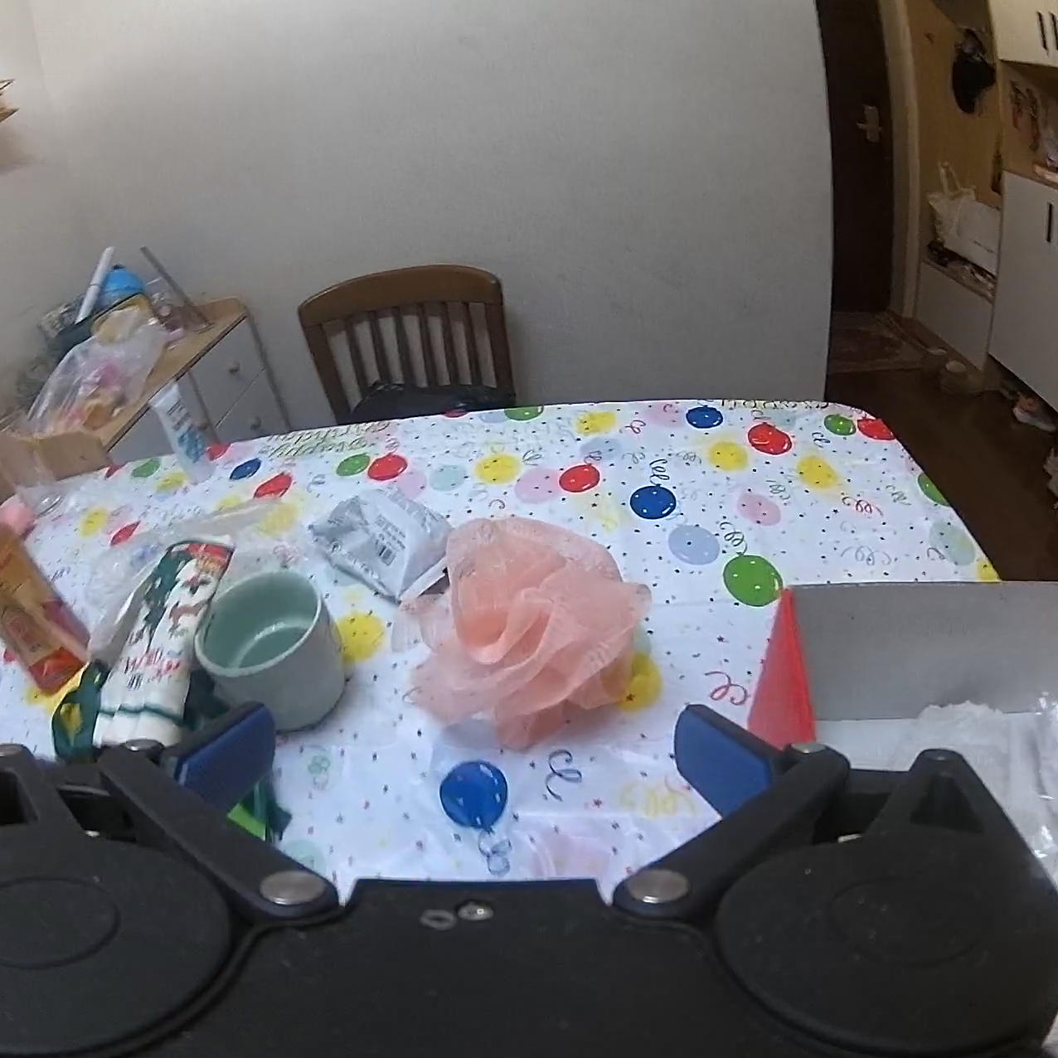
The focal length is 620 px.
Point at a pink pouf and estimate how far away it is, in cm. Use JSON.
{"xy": [532, 626], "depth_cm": 31.2}
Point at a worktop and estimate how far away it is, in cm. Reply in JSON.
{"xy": [781, 497], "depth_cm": 46.4}
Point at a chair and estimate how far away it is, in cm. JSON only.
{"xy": [406, 332], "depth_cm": 124.2}
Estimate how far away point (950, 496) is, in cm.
146.1
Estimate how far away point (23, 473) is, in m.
0.687
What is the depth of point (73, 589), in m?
0.555
